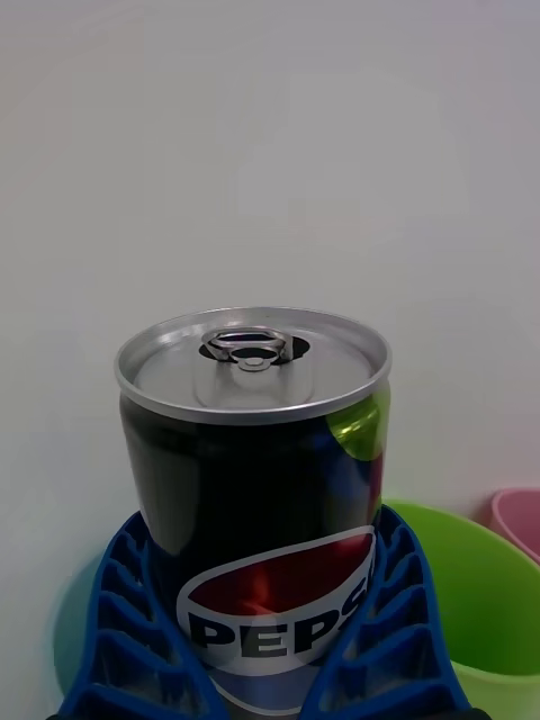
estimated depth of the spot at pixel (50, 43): 8.6 inches
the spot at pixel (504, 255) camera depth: 14.0 inches
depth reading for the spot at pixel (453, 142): 12.3 inches
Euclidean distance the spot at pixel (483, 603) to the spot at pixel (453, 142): 14.2 inches
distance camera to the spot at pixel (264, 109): 10.3 inches
